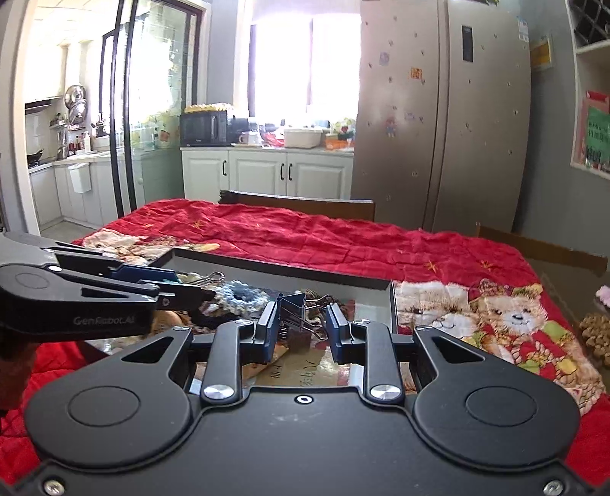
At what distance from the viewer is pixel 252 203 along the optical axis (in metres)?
0.824

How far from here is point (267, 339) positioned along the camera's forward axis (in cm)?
9.5

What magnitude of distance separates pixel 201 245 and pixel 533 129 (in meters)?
1.604

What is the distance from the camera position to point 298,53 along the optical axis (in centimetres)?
193.7

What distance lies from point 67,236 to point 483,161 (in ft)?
11.706

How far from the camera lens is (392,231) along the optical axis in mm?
571

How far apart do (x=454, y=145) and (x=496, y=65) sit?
1.659 feet

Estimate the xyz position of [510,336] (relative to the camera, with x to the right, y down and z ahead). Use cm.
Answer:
(26.5, 12.2, 27.6)

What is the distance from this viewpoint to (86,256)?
160 millimetres

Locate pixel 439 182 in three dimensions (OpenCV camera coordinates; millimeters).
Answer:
(668, -281, 1258)

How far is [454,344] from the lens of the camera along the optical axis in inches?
2.92

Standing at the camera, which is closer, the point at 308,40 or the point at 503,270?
the point at 503,270

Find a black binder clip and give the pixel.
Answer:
[293, 307]

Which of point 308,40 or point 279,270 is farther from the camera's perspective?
point 308,40

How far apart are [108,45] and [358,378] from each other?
4.203 meters

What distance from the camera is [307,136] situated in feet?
6.001

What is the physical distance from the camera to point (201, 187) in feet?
6.848

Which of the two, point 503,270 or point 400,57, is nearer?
point 503,270
